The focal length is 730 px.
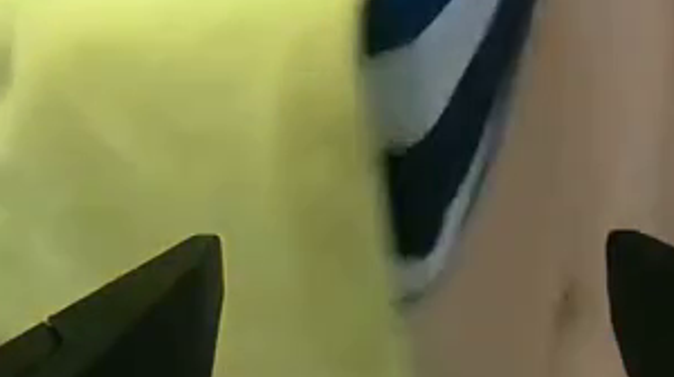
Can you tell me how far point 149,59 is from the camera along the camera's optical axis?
0.433ft

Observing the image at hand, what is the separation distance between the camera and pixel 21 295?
179 mm

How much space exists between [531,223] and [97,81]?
15.7 cm

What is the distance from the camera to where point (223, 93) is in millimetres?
131

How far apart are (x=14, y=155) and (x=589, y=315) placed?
164mm

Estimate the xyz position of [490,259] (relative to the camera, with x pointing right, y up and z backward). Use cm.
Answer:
(5.1, -2.3, -23.9)

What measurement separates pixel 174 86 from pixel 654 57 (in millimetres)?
213

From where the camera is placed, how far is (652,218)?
0.235 m

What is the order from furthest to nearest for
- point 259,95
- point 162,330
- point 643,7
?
point 643,7, point 259,95, point 162,330

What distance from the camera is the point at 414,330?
0.754ft

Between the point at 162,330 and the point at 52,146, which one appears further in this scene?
the point at 52,146

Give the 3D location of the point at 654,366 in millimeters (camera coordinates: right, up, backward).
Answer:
(41, -23, -93)

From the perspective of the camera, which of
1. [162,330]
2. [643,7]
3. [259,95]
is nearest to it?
[162,330]

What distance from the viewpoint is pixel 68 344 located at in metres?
0.072

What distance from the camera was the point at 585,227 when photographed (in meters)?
0.238

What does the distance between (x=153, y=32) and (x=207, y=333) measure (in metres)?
0.059

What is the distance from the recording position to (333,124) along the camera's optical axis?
0.429 ft

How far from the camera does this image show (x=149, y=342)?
0.256ft

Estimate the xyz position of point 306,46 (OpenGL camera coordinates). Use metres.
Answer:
(-0.005, 0.025, -0.124)

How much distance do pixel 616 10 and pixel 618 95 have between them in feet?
0.165

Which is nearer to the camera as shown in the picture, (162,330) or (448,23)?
(162,330)

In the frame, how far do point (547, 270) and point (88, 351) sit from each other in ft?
0.610

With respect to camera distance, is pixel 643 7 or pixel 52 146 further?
pixel 643 7
